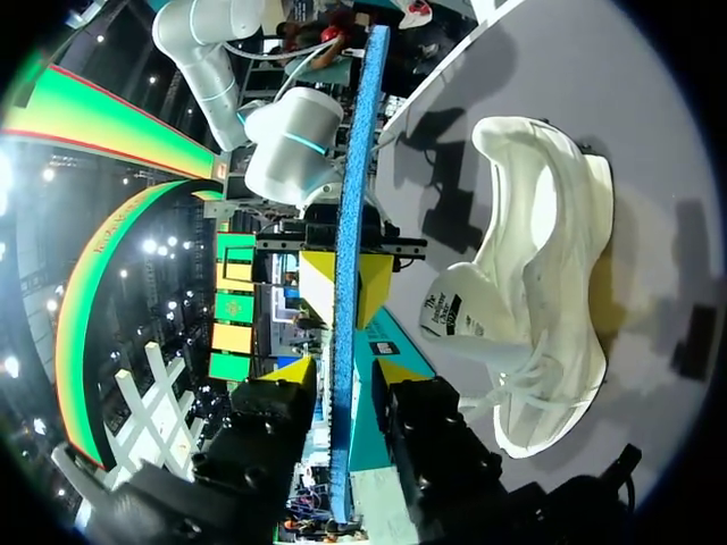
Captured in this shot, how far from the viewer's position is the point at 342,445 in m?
0.076

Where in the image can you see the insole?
(352,204)

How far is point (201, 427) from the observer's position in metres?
5.053

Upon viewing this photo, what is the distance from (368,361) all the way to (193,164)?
6.533 metres

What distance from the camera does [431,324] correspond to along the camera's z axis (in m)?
0.128

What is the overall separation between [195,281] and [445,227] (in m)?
7.429

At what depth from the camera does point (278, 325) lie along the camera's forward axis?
22.281 feet

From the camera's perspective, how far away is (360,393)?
36.3 centimetres

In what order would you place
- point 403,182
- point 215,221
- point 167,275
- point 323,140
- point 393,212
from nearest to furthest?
point 323,140 < point 403,182 < point 393,212 < point 167,275 < point 215,221

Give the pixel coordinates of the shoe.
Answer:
(535, 284)

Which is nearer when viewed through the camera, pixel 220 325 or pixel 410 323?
pixel 410 323

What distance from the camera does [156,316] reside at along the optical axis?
173.83 inches

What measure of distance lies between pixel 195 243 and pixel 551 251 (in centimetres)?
748.9

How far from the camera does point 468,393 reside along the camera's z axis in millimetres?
288

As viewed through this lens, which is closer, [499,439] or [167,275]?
[499,439]

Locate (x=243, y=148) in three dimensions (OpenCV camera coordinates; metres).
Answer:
(-1.073, -1.189, 1.920)

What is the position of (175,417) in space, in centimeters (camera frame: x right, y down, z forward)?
(-464.1, 376.5, 402.3)

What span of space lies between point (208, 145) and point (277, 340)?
20.188 ft

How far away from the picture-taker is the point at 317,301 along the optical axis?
4.03 inches
